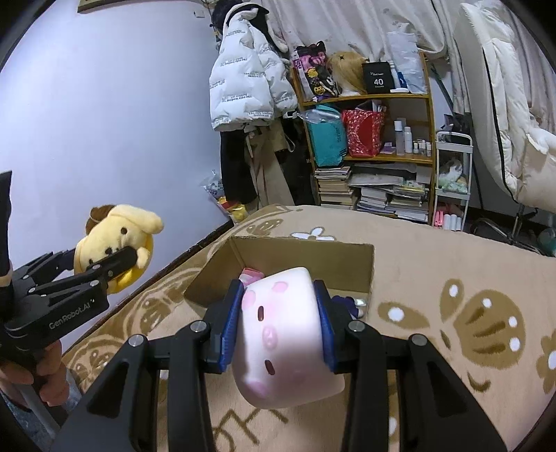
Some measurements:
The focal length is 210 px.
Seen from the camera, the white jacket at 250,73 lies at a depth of 31.2 inches.
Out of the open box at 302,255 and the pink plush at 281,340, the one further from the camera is the open box.
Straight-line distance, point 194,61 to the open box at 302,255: 58.6 inches.
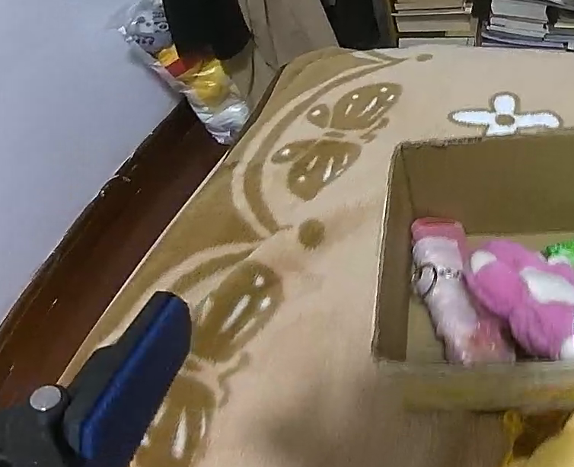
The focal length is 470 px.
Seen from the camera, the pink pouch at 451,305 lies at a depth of 11.1 inches.
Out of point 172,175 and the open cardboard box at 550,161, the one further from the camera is point 172,175.
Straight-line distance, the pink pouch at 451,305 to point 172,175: 47.4 inches.
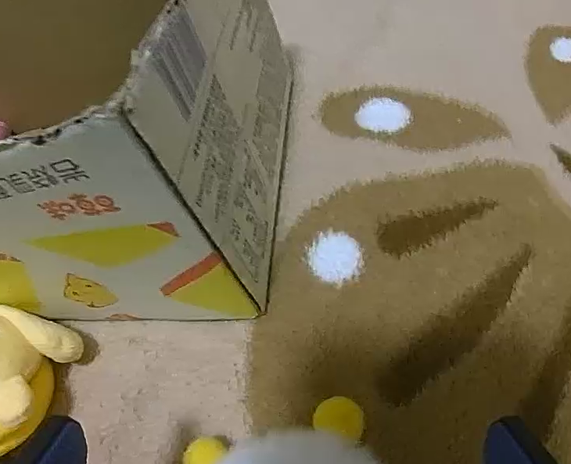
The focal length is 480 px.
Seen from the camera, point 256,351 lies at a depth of 6.9 inches.
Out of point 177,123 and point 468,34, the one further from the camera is point 468,34.
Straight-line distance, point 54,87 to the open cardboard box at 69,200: 7.4 inches.
